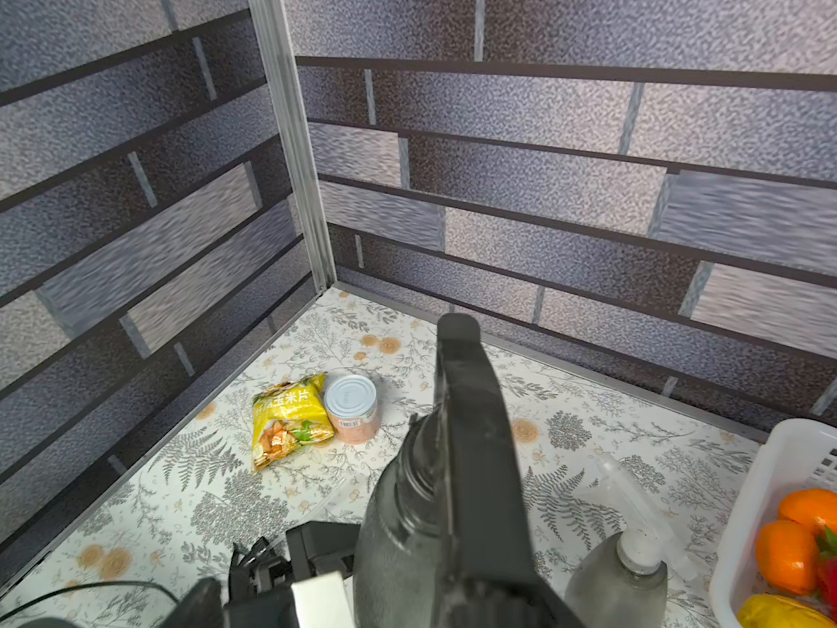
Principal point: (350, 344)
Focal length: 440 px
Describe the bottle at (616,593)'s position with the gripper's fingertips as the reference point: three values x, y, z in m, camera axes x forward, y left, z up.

(0.282, -0.213, -0.144)

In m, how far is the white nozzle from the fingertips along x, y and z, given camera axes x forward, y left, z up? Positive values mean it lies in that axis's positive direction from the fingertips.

(0.248, -0.221, -0.091)

